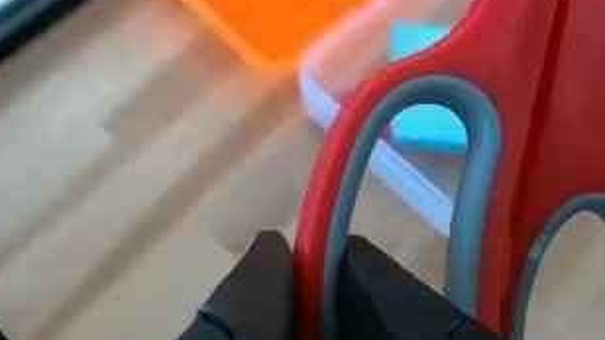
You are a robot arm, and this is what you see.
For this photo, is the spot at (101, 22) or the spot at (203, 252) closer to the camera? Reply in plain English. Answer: The nearer one is the spot at (203, 252).
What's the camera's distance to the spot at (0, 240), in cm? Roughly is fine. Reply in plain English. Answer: Looks like 31 cm.
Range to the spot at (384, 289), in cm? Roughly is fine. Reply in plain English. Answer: Roughly 8 cm from the viewpoint.
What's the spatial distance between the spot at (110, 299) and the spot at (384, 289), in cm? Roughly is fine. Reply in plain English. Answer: Somewhere around 25 cm.
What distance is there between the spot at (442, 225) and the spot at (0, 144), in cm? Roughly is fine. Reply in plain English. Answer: I'd say 24 cm.
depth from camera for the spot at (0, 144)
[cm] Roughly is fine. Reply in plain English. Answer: The spot at (0, 144) sits about 33 cm away.
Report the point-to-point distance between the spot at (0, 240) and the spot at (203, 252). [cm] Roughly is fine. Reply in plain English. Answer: The distance is about 10 cm.
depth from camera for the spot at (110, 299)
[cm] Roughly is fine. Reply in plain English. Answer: 30 cm or so.
